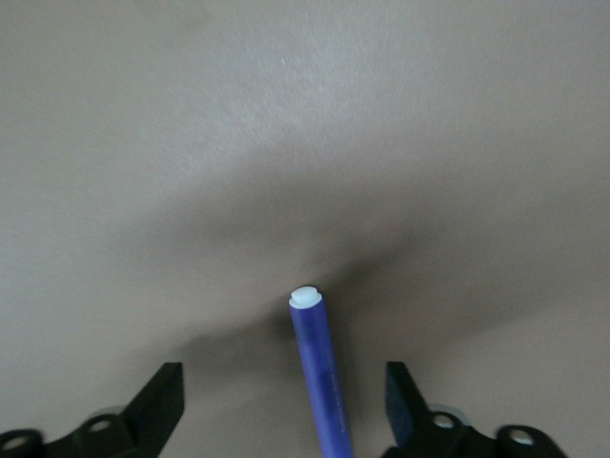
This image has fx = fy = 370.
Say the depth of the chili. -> No chili in view, so I can't say.
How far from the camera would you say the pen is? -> Roughly 169 mm.
